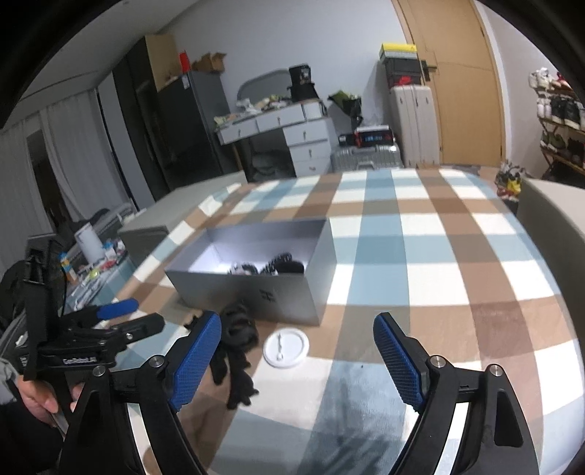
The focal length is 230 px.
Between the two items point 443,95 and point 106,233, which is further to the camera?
point 443,95

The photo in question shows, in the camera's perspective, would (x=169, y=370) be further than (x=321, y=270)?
No

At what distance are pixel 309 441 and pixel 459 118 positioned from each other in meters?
2.38

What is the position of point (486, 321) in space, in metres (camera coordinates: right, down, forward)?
(0.172, 0.063, 0.147)

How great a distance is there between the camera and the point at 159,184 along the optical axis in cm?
232.4

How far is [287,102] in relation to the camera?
153.0 cm

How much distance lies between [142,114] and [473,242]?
3.00 m

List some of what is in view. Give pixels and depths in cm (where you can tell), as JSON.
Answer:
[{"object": "grey box", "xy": [278, 295], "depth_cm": 19.3}, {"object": "white disc", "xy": [286, 347], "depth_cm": 19.0}, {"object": "tangled black hair ties", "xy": [238, 351]}]

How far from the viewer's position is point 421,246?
0.26 metres

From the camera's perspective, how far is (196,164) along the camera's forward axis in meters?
1.96

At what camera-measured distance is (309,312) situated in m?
0.20

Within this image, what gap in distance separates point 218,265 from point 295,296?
18.3 cm

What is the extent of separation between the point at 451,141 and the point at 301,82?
1443mm

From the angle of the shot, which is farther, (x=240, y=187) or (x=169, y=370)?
(x=240, y=187)

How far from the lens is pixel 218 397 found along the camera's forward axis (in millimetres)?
159

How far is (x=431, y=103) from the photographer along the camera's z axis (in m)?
1.09

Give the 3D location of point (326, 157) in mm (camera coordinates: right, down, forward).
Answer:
(220, -749, 1638)

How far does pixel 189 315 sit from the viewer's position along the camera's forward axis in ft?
0.85
